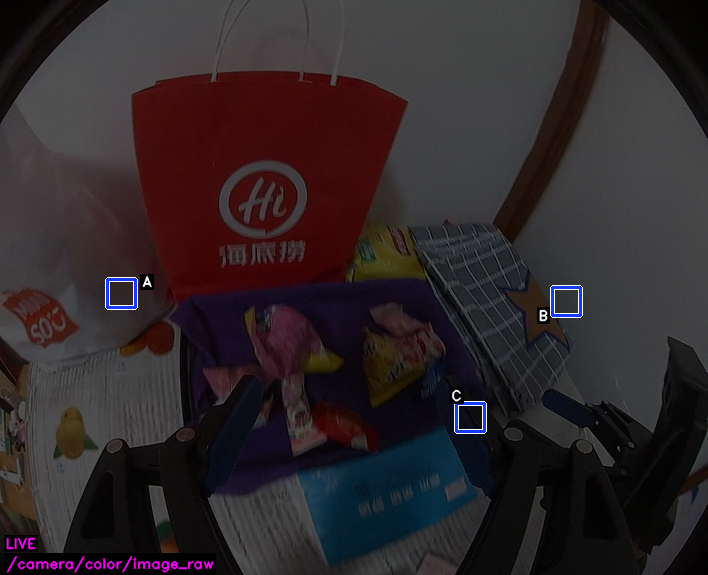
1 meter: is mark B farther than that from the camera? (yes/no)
No

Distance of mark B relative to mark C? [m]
0.619

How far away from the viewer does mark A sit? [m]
0.211

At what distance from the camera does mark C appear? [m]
0.081

